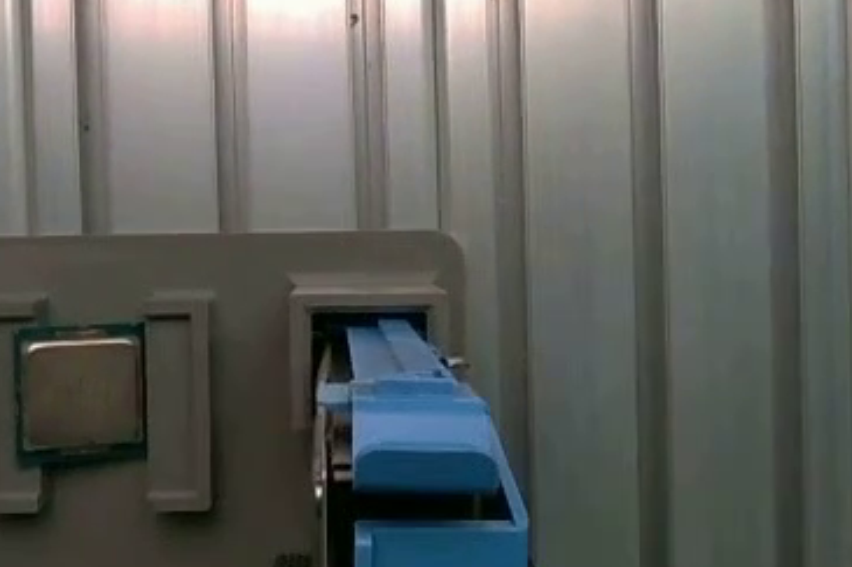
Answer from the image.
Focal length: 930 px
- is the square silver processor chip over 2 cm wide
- Yes
